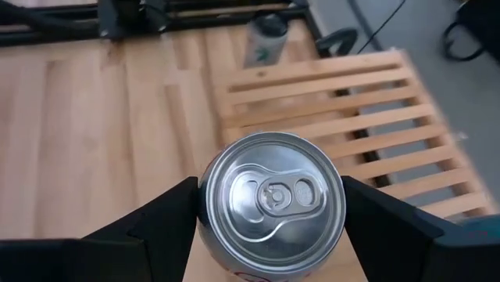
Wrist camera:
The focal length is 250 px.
Input: From the tips of the fingers, how far is it to the silver can at (273, 198)? Tell me briefly.
Output: Around 1.5 cm, I'd say.
